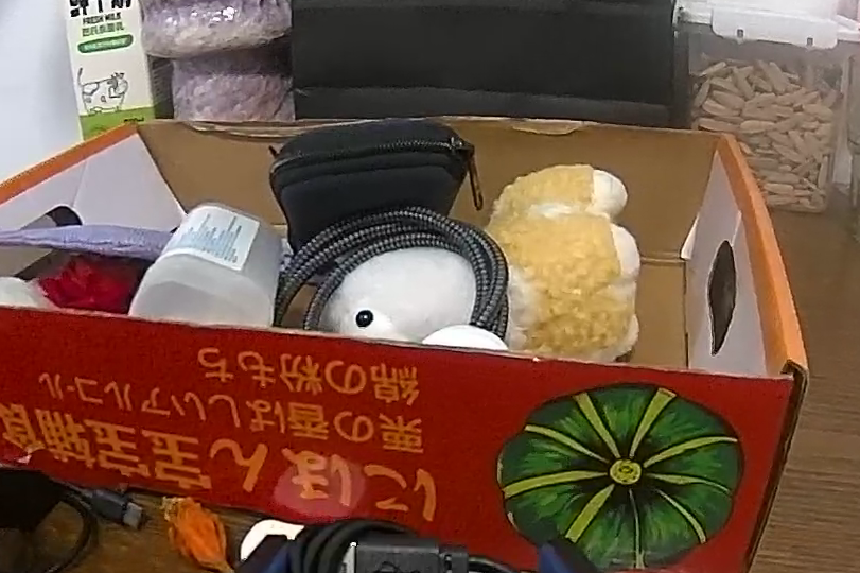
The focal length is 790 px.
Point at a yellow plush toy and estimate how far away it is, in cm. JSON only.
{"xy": [574, 265], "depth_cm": 26.9}
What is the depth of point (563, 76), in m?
0.464
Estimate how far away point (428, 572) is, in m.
0.146
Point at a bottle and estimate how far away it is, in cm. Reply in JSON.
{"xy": [214, 275], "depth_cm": 23.7}
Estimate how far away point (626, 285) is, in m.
0.276
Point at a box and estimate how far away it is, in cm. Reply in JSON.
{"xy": [650, 462], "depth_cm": 18.1}
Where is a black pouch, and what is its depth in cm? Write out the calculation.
Location: (332, 174)
Edges: (275, 195), (473, 151)
Size in the image = √((473 - 275)² + (195 - 151)²) = 203 px
Real size ≈ 7.4 cm
Depth = focal length × real size / size in the image = 790 × 7.4 / 203 = 28.8 cm
